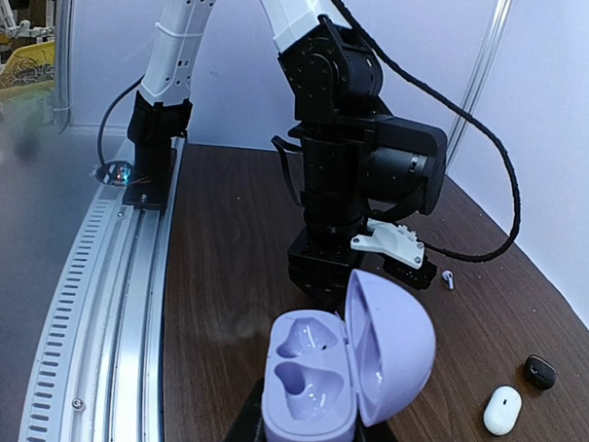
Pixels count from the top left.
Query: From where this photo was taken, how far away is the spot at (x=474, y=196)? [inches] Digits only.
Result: 31.6
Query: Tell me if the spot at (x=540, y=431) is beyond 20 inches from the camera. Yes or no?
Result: No
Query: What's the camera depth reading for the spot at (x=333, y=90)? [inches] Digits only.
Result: 9.2
